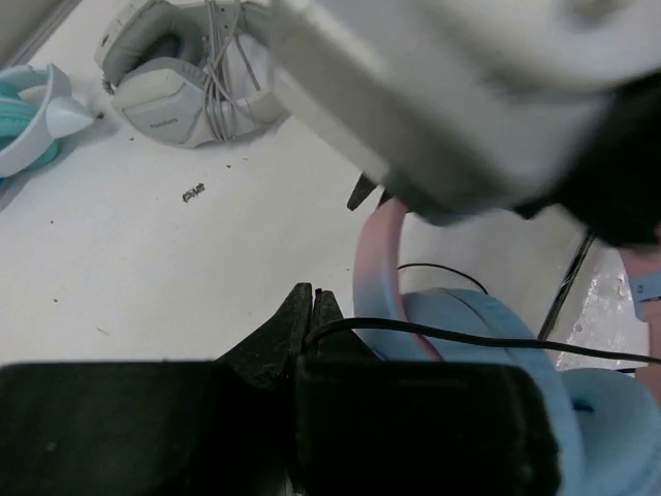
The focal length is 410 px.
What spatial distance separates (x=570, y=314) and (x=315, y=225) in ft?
0.865

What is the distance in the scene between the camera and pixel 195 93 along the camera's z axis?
0.400 meters

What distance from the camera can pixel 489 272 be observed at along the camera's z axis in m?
0.403

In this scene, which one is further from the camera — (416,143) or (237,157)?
(237,157)

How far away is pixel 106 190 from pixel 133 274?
11.0 cm

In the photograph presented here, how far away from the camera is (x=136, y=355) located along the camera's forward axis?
41.0cm

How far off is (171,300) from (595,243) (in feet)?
1.419

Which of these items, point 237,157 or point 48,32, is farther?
point 48,32

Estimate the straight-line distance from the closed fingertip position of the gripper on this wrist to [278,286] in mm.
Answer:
273

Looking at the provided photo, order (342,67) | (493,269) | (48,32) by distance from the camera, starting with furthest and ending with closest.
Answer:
1. (48,32)
2. (493,269)
3. (342,67)

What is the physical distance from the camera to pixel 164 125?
0.417m

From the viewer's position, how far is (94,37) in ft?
1.746

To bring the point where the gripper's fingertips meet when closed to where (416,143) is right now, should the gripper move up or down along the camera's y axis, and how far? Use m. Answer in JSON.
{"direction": "up", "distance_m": 0.030}

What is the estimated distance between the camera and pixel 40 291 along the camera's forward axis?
438mm

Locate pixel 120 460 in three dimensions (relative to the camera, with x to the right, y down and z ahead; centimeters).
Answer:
(-1.5, 1.5, 2.9)

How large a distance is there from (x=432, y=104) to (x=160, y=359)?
0.424m

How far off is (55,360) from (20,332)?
0.175 ft

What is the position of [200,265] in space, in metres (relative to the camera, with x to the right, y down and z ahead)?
(-0.138, 0.014, 0.431)

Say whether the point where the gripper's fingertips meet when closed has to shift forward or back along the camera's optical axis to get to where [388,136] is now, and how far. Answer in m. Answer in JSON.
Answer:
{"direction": "back", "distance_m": 0.096}

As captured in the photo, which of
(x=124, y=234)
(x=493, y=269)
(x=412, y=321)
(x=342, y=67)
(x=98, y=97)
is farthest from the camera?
(x=98, y=97)

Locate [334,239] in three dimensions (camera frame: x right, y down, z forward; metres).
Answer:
(0.004, -0.013, 0.426)

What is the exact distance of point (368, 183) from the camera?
18.7 cm

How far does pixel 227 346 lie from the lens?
40.5cm

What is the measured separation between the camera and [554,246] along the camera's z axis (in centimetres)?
40.5

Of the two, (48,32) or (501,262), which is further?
(48,32)

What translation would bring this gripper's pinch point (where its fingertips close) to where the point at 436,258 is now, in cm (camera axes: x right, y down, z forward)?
(11.3, -0.9, 26.2)

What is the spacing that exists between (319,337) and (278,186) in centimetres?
36.7
